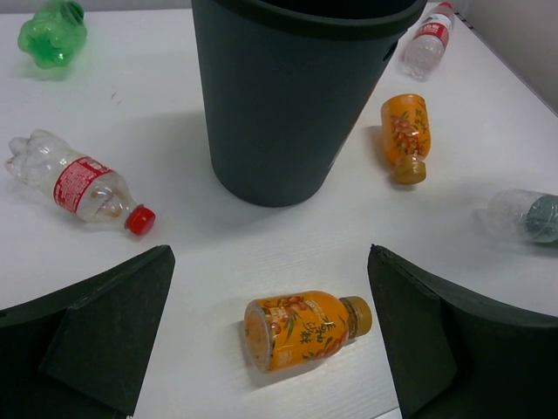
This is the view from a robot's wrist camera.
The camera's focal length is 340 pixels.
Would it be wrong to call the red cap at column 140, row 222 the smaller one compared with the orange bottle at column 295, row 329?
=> No
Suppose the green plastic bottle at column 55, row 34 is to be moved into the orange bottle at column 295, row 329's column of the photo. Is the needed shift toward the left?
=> No
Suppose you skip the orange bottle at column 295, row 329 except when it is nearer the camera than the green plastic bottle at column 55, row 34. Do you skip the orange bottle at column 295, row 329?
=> No
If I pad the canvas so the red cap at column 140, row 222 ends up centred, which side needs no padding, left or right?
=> Right
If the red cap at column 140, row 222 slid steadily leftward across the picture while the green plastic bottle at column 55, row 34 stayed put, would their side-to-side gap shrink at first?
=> Yes
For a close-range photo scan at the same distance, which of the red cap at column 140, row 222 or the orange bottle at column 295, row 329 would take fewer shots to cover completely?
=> The red cap
